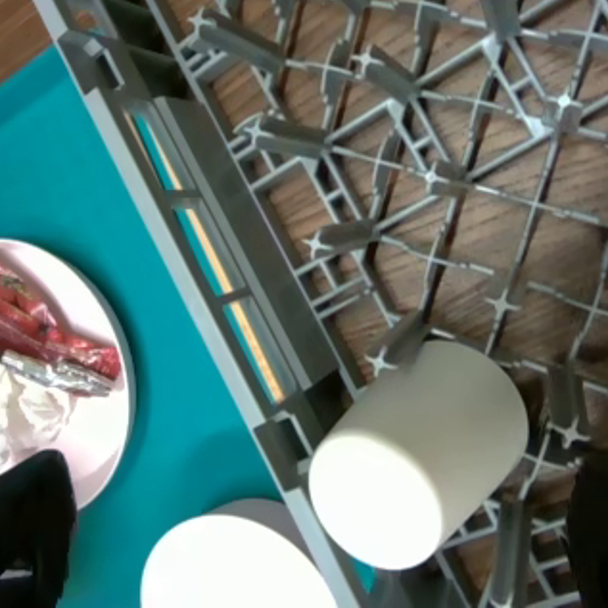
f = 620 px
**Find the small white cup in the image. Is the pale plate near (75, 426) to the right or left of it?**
Left.

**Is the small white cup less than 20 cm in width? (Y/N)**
Y.

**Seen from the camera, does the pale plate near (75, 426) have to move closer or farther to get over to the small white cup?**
Closer.

